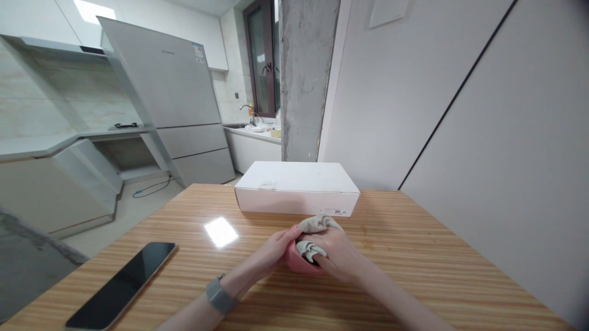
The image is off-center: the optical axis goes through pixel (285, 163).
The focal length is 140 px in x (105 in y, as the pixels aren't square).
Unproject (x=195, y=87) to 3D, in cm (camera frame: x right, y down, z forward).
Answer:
(-71.7, -80.2, 114.9)

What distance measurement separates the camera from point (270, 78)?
5.365 ft

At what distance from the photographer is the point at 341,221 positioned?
0.423 metres

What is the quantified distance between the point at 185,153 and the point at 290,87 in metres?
1.268

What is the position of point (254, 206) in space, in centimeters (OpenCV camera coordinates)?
(-9.3, 17.4, 44.0)

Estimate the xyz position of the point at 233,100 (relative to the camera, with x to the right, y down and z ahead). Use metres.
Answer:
(-0.824, -1.335, 2.296)

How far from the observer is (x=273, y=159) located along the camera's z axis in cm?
137.0

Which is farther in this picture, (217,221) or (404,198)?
(404,198)

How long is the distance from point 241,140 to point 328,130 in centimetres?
105.2

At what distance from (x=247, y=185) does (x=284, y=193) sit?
11.3 cm

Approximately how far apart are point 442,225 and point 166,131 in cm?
174.7

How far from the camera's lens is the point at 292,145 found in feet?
2.705

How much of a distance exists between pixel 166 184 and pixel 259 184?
2135 mm

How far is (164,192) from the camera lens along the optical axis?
1791 millimetres

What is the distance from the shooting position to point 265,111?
86.04 inches

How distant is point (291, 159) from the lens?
0.886 meters

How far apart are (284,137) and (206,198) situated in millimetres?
566

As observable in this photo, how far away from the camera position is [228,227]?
40.9cm

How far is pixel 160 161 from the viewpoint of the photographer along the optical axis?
191.5 centimetres
